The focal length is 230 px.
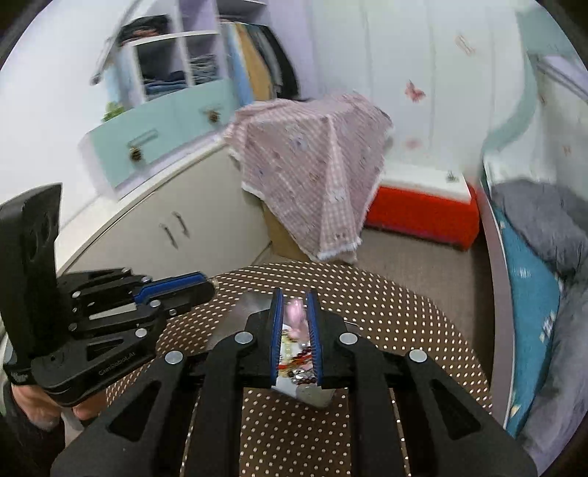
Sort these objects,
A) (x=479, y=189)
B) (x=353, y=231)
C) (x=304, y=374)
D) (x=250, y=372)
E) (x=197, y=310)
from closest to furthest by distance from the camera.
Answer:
(x=250, y=372) → (x=304, y=374) → (x=197, y=310) → (x=353, y=231) → (x=479, y=189)

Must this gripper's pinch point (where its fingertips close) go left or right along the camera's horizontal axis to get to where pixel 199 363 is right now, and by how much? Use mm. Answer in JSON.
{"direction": "left", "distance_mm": 35}

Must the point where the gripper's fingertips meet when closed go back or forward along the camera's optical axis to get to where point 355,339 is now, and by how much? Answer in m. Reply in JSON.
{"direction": "back", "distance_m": 0.052}

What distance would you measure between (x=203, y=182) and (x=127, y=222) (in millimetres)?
357

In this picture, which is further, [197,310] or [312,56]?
[312,56]

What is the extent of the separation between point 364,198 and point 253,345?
44.88 inches

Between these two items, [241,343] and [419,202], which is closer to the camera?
[241,343]

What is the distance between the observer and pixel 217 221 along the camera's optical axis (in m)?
0.969

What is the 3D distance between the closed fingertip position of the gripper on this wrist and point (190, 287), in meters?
0.073

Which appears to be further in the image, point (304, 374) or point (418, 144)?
point (418, 144)

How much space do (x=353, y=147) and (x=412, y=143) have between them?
64.4 centimetres

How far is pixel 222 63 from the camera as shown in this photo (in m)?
0.840

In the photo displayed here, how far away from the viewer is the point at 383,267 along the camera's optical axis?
1.192 m

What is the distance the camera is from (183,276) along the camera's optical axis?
0.154 metres

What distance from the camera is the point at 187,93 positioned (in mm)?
729

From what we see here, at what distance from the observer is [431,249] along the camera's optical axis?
1217 mm

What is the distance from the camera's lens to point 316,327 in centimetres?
8.7

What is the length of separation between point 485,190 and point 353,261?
3.000 feet

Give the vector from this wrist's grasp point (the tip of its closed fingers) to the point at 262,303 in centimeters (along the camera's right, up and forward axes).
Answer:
(-3.5, -3.7, 12.0)

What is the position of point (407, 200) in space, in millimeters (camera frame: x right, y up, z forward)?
(633, 215, 1132)

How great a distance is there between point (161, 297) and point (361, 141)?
1.084 meters

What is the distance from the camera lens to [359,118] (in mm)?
924

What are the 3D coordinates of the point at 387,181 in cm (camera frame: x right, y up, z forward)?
(53.4, 33.0, 118.0)

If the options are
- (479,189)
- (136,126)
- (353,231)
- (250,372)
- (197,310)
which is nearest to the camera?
(250,372)

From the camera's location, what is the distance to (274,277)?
363 mm

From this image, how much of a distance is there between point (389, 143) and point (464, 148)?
51.4cm

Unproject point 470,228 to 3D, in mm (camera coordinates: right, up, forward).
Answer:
(1018, 63, 1008)
